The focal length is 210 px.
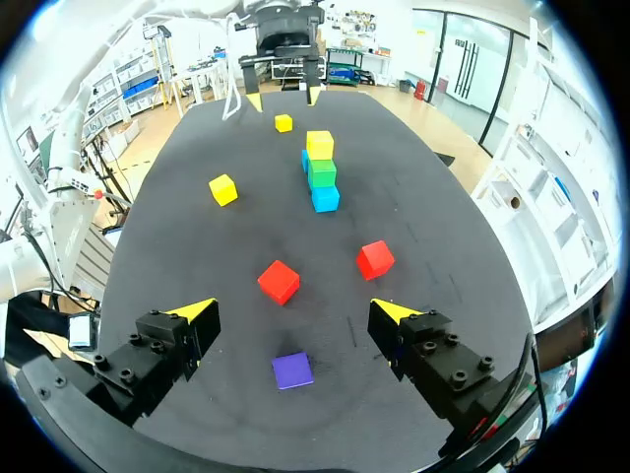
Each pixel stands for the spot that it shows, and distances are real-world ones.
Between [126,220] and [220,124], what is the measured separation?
0.34m

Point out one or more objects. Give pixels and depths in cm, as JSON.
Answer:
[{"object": "purple cube", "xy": [292, 371], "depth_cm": 14.6}]

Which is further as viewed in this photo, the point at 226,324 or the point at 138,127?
the point at 138,127

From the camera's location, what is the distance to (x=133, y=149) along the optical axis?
1.97 metres

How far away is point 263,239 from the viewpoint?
263 millimetres

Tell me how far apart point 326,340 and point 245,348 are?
0.08 metres

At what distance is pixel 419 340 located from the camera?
0.06 meters

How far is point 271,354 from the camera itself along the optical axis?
18.0 cm

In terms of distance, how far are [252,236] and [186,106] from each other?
358.5 centimetres

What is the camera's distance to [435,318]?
67 millimetres

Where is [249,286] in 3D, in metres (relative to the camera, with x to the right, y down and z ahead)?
(-0.059, 0.064, 0.225)

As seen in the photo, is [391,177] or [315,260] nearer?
[315,260]

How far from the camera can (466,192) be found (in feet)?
1.11

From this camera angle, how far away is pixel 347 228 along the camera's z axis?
0.906ft

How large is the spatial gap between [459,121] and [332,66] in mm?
2625

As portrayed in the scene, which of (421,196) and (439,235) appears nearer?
(439,235)

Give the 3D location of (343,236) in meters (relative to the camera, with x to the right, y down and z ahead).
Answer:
(0.054, 0.009, 0.268)

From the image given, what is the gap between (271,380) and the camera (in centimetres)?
16.3
